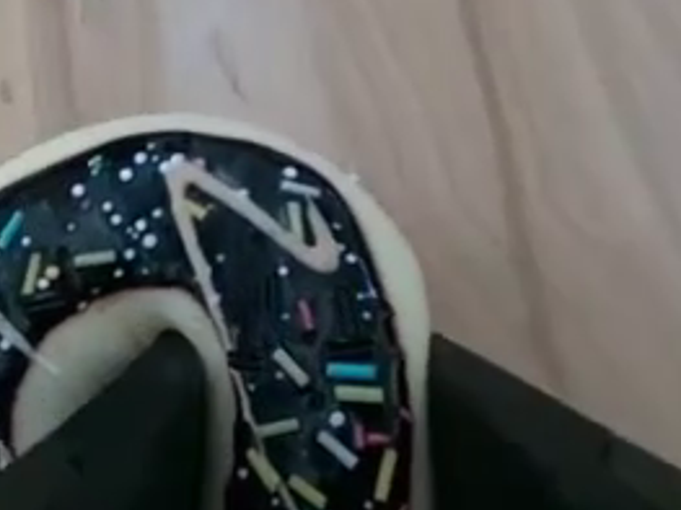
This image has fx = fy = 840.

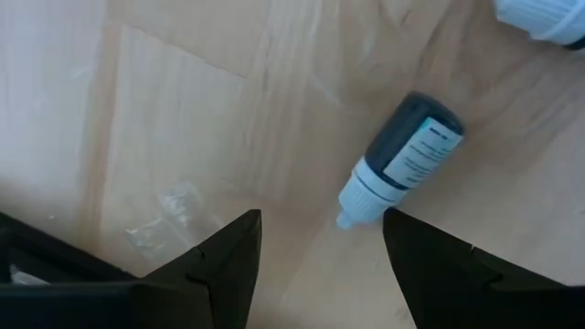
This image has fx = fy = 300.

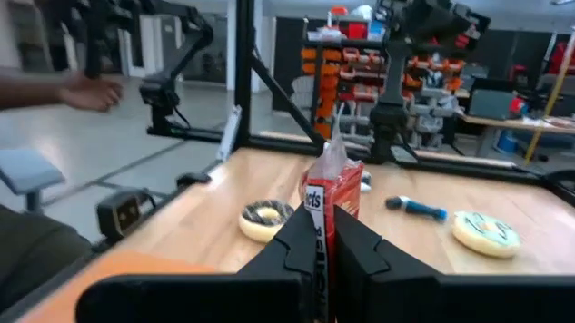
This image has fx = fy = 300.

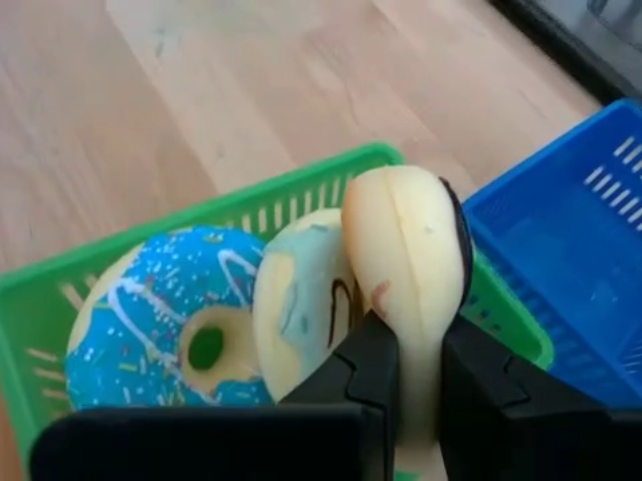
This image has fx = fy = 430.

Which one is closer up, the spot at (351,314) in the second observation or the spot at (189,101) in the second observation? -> spot at (189,101) in the second observation
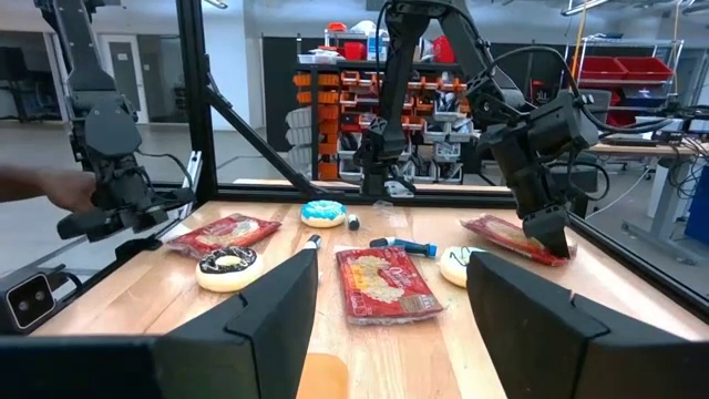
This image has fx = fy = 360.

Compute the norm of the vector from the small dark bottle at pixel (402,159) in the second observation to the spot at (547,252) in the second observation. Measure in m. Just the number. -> 0.064
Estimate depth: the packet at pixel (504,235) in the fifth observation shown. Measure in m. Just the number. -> 0.579
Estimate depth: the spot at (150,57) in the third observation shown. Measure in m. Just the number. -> 5.171
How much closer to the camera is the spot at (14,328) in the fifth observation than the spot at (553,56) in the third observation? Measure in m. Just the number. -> 3.547
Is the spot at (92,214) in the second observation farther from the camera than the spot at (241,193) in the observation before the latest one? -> No.
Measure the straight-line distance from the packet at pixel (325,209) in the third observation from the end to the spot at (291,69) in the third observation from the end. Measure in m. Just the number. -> 4.214
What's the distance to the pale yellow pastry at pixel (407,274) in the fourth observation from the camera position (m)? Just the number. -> 0.091
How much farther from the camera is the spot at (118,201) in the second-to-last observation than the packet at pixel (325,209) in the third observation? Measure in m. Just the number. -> 0.137
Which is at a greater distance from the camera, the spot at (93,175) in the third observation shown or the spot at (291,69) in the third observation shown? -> spot at (291,69) in the third observation shown
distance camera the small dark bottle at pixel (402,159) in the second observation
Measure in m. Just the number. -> 0.087
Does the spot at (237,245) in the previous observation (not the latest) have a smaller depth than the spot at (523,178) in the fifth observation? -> Yes.
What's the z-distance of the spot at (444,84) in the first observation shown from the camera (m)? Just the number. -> 0.137
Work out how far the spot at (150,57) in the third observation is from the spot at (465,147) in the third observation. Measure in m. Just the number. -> 5.171
